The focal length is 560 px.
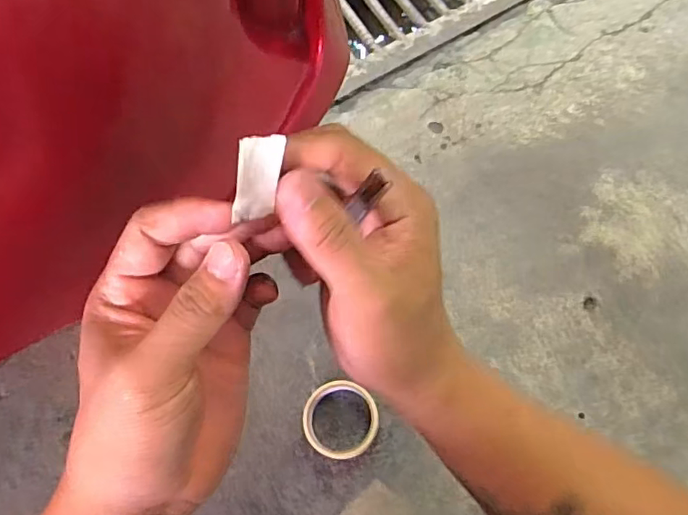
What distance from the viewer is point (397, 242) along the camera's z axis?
0.251 m

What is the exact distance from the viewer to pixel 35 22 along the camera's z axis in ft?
0.800

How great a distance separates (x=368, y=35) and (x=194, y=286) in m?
0.852

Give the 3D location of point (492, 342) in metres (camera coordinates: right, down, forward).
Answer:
(0.195, 0.112, 0.738)

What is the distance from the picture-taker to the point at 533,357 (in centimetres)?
72.4

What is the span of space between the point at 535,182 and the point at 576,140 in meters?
0.100

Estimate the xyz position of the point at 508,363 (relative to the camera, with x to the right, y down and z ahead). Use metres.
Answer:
(0.214, 0.138, 0.725)

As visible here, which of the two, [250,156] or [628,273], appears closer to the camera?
[250,156]

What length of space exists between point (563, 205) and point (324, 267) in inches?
26.58

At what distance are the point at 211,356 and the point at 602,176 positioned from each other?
2.397 ft

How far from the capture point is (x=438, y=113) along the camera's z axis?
0.886m

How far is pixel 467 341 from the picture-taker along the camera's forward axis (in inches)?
29.12

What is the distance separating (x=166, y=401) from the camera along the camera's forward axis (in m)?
0.214

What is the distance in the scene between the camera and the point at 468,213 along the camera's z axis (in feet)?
2.627

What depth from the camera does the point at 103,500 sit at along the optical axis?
0.740ft

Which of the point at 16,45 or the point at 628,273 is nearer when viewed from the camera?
the point at 16,45

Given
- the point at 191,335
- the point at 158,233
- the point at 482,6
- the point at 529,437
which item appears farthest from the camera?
the point at 482,6

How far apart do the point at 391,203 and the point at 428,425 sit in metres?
0.119

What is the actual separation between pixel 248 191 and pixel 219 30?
0.414 feet

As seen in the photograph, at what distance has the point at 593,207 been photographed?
0.809 m

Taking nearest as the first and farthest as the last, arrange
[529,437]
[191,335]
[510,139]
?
[191,335]
[529,437]
[510,139]

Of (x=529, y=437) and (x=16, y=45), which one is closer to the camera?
(x=16, y=45)

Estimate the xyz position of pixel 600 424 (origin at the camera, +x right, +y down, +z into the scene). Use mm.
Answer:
(321, 210, 700)
